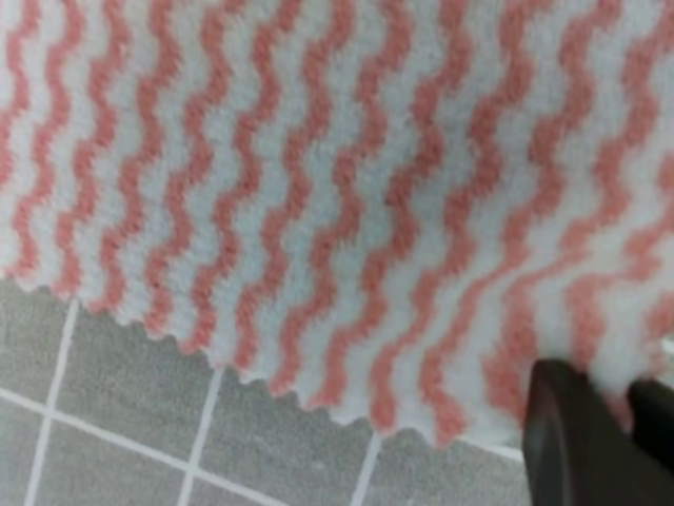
### Looking at this photo, what's the depth of the spot at pixel (248, 481)? (in centimeters)
18.5 centimetres.

### Under 8 centimetres from the camera, the spot at pixel (223, 288)? Write 1 for yes and 0 for no.
0

### Give me the depth of the spot at pixel (96, 109). (in centimeters)
16.7 centimetres.

### depth of the spot at pixel (290, 303)
(in centimeters)
16.4 centimetres.

### Checking: how far is the spot at pixel (344, 443) from my camera right now? (in centimeters)
17.7 centimetres.

